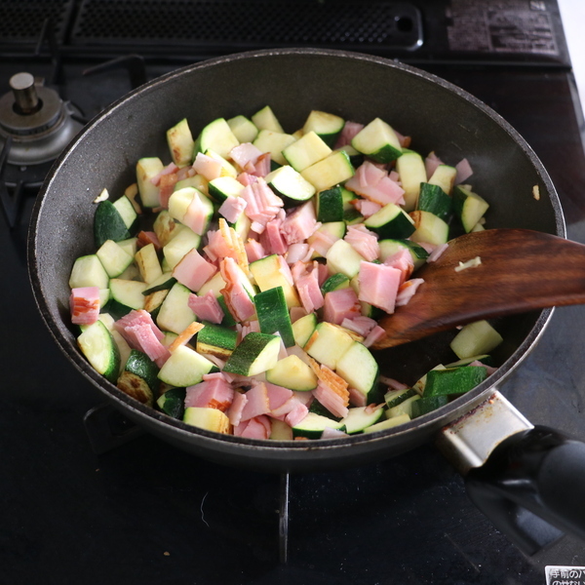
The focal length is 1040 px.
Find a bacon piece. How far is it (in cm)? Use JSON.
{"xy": [236, 291], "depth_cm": 50.7}
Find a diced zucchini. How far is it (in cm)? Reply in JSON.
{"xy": [100, 350], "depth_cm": 48.9}
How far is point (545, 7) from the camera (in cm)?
69.2
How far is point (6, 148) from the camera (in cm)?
57.8
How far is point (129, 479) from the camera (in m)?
0.510
